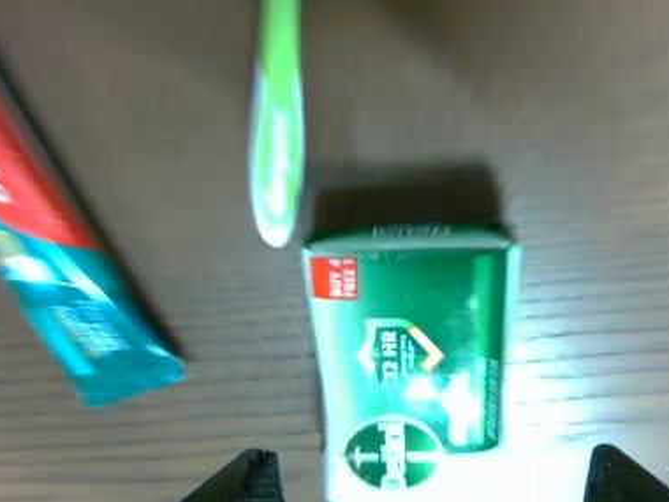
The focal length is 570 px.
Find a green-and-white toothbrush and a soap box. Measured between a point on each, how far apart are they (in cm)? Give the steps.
Green-and-white toothbrush: at (279, 99), depth ≈ 14.4 cm
Soap box: at (407, 282), depth ≈ 14.1 cm
Gap across the image ≈ 5.6 cm
Depth gap = 14.4 - 14.1 = 0.3 cm
Distance = √(gap across the image² + depth gap²) = √(5.6² + 0.3²) = 5.6 cm
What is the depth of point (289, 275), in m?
0.171
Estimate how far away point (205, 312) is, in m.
0.174
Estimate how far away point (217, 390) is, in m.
0.185
